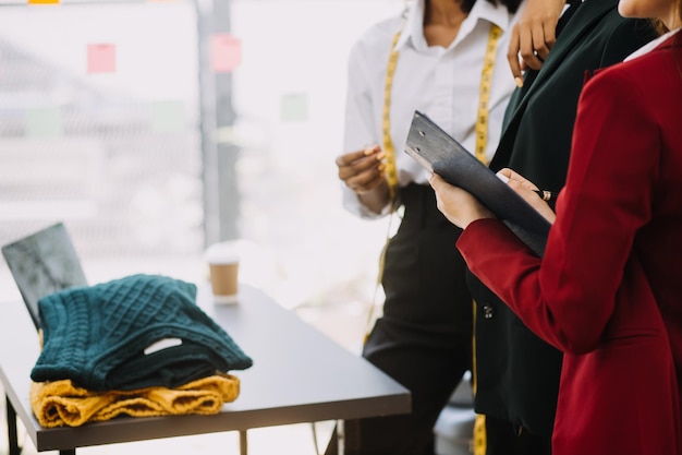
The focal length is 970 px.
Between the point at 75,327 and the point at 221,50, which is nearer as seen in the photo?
the point at 75,327

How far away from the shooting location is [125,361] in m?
1.52

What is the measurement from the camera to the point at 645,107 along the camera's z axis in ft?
3.24

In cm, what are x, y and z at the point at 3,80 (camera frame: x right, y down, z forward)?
(-115, -50, 330)

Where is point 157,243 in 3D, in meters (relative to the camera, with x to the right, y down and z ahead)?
(-0.68, 0.06, 3.58)

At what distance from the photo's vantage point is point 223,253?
2.42m

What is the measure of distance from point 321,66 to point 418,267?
5.60 feet

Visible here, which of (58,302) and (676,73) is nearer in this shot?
(676,73)

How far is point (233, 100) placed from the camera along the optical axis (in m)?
3.51

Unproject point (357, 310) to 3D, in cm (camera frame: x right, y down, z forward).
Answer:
(7, 33, 382)

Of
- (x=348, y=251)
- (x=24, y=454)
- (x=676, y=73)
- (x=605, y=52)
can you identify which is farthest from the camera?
(x=348, y=251)

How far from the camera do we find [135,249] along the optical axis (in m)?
3.57

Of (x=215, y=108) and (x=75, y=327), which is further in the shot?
(x=215, y=108)

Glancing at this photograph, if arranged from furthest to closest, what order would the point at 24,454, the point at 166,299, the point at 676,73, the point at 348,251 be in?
the point at 348,251
the point at 24,454
the point at 166,299
the point at 676,73

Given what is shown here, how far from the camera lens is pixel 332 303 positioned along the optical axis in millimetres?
3793

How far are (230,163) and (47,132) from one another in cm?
66

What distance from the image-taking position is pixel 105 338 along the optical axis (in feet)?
5.15

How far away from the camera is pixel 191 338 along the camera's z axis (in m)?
1.56

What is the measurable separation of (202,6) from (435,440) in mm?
1688

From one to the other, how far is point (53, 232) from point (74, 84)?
4.45 feet

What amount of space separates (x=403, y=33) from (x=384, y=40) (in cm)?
7

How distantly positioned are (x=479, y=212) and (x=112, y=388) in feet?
2.21

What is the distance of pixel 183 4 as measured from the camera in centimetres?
339
